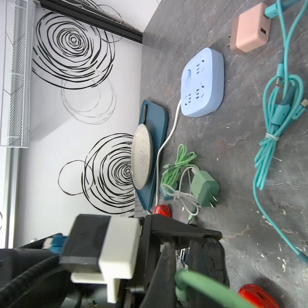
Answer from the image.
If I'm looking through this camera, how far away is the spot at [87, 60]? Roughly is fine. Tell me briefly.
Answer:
726 millimetres.
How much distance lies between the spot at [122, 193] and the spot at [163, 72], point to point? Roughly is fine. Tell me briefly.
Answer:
About 487 millimetres apart.
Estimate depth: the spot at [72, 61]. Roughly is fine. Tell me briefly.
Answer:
710 millimetres or so.
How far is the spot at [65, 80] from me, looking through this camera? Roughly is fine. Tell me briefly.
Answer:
About 703 millimetres from the camera.
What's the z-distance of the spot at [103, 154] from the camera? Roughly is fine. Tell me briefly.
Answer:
Estimated at 750 millimetres.
